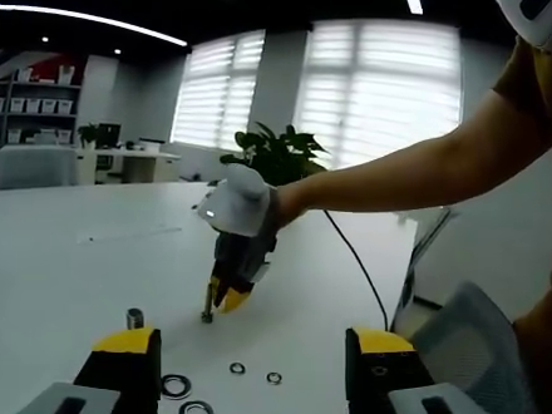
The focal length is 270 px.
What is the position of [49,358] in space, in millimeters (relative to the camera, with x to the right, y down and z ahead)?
(-242, 166, 173)

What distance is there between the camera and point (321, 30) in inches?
96.88

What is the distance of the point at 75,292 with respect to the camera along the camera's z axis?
0.983 feet

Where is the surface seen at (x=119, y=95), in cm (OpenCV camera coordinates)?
(-296.0, -221.6, 417.9)

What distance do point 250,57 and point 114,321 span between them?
3.547 metres

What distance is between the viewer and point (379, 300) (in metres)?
0.517

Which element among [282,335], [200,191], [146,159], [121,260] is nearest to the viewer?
[282,335]

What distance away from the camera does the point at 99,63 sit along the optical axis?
362.1 centimetres

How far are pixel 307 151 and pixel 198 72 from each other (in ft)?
11.494

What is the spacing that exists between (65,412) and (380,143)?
2.533 meters

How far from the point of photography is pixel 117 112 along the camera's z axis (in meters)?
4.228

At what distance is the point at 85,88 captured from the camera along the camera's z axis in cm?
354.3

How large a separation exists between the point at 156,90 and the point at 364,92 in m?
3.765

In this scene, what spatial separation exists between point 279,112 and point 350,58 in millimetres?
1001

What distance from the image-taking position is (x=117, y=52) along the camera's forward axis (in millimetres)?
3830

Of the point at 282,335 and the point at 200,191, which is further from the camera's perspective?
the point at 200,191

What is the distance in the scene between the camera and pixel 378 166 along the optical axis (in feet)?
1.013

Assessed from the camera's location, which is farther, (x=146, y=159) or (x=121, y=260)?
(x=146, y=159)

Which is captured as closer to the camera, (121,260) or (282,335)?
(282,335)

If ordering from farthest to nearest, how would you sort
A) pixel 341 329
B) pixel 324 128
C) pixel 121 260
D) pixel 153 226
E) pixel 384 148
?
pixel 324 128 > pixel 384 148 > pixel 153 226 > pixel 121 260 > pixel 341 329

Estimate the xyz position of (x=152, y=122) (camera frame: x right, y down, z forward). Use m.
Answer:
(-2.216, -1.580, 4.296)

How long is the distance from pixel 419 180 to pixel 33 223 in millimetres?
789

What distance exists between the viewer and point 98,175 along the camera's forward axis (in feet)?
8.425
